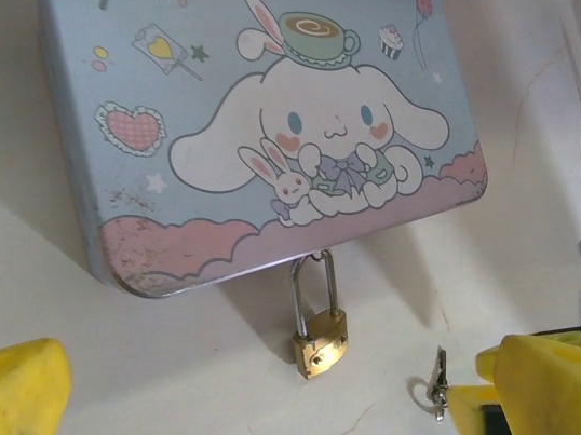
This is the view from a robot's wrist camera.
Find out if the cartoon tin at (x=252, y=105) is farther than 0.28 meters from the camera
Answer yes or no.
No

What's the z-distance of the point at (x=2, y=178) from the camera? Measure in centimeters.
16.5 centimeters

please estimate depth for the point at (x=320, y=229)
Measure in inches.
5.9 inches

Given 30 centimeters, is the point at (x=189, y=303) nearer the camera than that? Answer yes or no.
Yes

